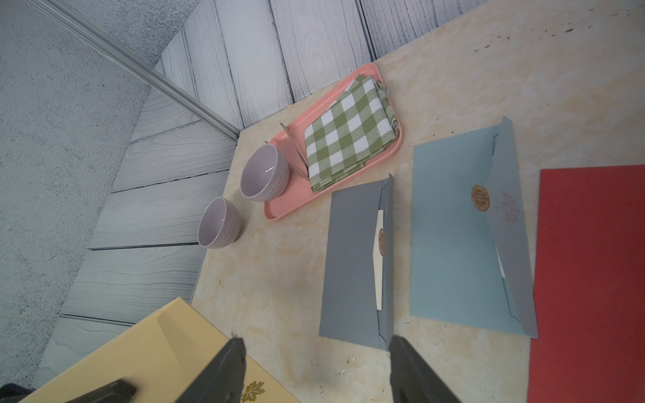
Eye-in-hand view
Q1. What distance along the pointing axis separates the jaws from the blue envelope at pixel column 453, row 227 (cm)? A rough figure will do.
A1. 17 centimetres

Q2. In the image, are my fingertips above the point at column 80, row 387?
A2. yes

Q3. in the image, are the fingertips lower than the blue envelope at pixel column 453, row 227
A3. yes

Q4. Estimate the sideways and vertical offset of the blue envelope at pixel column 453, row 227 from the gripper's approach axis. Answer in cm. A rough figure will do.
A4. 16 centimetres right, 5 centimetres down

